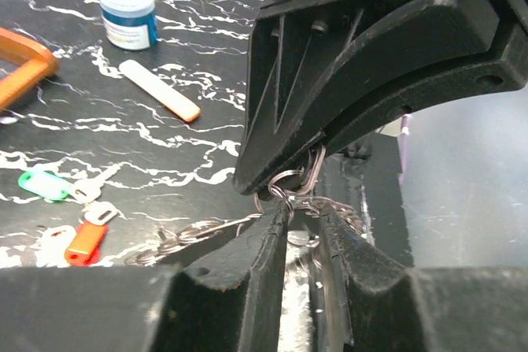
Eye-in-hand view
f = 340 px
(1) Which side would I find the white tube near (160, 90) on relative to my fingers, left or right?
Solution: left
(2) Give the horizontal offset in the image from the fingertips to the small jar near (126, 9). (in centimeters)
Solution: left 22.0
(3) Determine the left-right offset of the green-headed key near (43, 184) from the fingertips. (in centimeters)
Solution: left 25.4
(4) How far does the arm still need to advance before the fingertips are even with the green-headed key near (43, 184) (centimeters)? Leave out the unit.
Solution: 11.4
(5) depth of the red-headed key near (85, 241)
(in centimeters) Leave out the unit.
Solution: 30.6
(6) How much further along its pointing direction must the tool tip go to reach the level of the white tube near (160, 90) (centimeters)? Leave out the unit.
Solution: 25.8
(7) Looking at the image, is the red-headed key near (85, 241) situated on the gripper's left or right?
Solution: left
